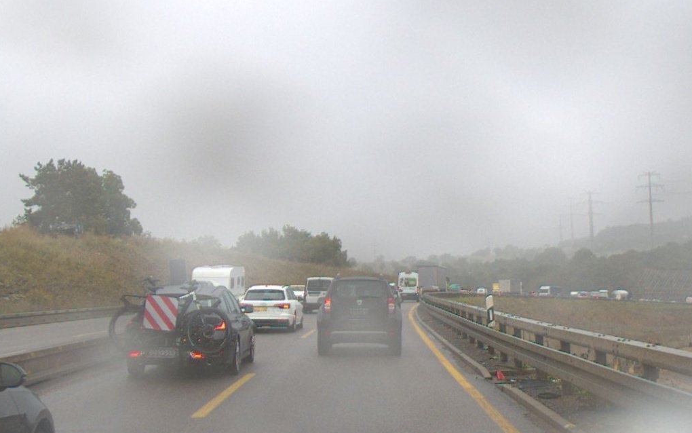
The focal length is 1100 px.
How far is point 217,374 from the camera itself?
1636cm

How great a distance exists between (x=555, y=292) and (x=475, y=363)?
1.93 meters

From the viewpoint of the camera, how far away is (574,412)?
39.5 ft

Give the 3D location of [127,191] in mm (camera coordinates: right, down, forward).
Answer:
(-3244, -356, 16385)

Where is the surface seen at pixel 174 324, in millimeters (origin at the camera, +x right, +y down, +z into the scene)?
(-2571, 1544, 16353)

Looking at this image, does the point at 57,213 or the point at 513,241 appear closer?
the point at 57,213

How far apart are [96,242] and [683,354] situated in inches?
378

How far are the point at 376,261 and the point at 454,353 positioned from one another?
280 centimetres

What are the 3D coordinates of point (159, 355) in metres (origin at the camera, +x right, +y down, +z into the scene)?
(-2.79, 1.98, 16.31)

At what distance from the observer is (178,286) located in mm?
18504

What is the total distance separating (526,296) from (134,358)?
7496 mm

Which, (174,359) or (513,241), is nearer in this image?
(174,359)

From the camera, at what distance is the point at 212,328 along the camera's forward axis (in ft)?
53.9

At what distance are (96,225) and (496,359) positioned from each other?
7.91 meters

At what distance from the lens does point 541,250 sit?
1988 cm

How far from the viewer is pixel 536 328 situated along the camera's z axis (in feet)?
53.2

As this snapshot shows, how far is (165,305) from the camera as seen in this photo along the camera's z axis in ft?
53.7

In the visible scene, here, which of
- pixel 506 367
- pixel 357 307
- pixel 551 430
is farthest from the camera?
pixel 357 307

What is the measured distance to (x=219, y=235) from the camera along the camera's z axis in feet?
54.4

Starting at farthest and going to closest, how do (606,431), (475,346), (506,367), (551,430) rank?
1. (475,346)
2. (506,367)
3. (551,430)
4. (606,431)

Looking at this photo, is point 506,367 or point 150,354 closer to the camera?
point 150,354

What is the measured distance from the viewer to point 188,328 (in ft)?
54.6

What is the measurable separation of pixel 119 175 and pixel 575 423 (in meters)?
8.19
